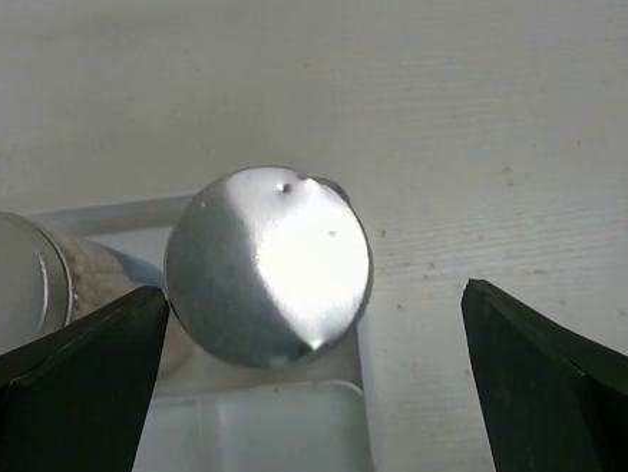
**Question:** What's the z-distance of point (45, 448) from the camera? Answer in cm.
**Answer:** 8.9 cm

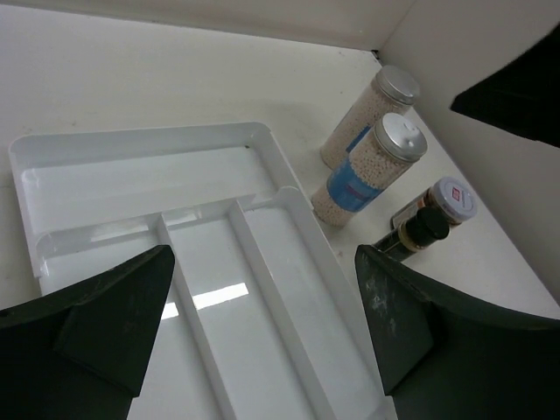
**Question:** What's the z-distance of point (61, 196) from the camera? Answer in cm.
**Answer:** 32.2 cm

